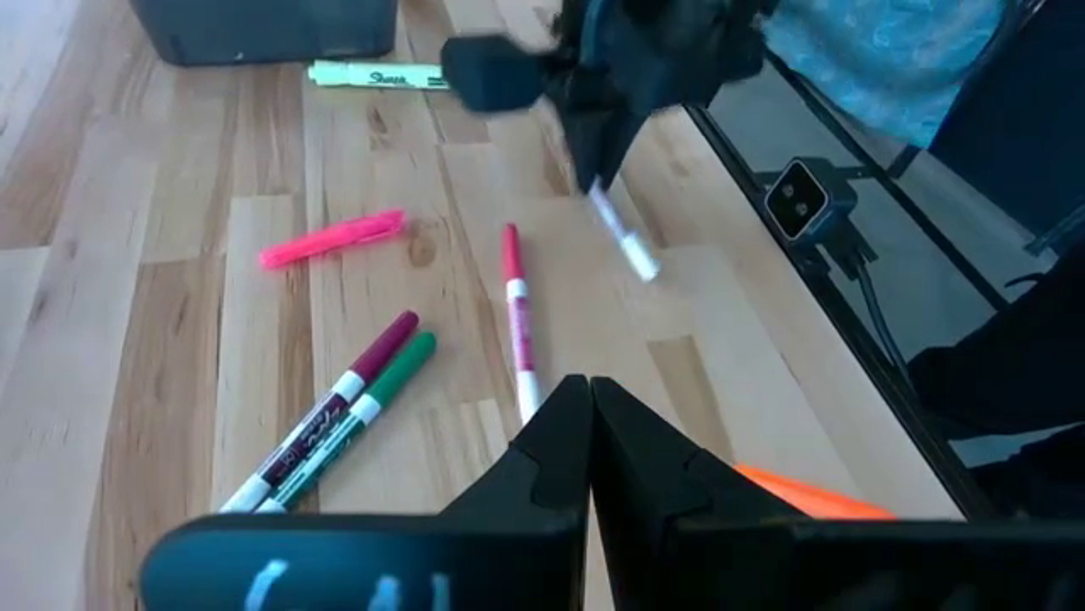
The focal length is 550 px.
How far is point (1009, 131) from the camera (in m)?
1.801
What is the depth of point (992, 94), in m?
1.801
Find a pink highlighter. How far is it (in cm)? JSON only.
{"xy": [375, 228], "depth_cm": 33.4}
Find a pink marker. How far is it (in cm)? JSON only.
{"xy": [517, 333], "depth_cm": 30.5}
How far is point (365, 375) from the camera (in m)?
0.273
